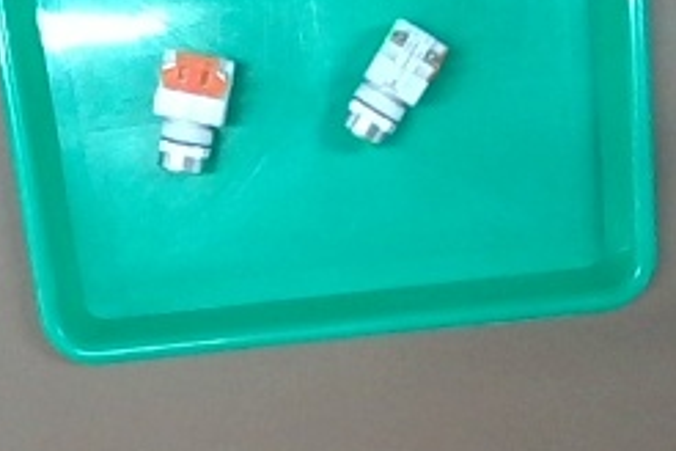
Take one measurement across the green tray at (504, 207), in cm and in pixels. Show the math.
Physical size ≈ 33.5 cm
Opposite edges: (13, 136), (645, 53)
Size in pixels = √((645 - 13)² + (136 - 53)²) = 637 px
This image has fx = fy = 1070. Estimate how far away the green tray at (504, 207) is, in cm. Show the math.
Depth = focal length · physical size / size in pixels = 1070 · 33.5 / 637 = 56.3 cm
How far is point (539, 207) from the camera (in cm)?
59.1
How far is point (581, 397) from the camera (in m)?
0.62
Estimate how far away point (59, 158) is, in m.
0.59
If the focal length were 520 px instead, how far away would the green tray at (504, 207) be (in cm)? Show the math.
Depth = focal length · physical size / size in pixels = 520 · 33.5 / 637 = 27.3 cm
